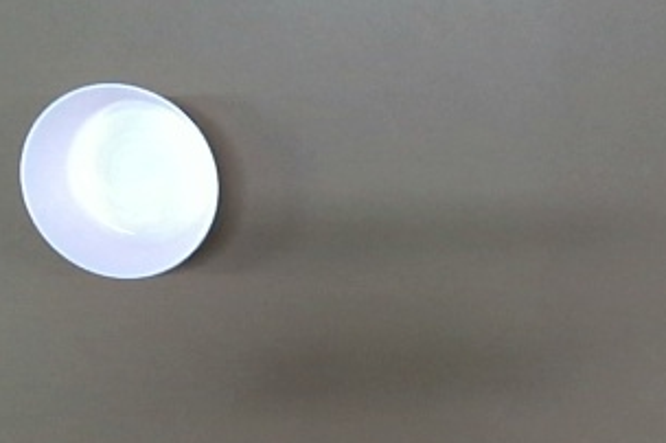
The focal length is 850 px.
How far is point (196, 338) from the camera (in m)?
0.588
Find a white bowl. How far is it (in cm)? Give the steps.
Location: (121, 183)
Edge pixels: (20, 180), (217, 180)
Apparent size = 217 - 20 = 197 px
Actual size ≈ 12.0 cm
Depth = focal length * actual size / apparent size = 850 * 12.0 / 197 = 51.8 cm
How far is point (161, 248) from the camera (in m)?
0.555
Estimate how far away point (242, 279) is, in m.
0.576
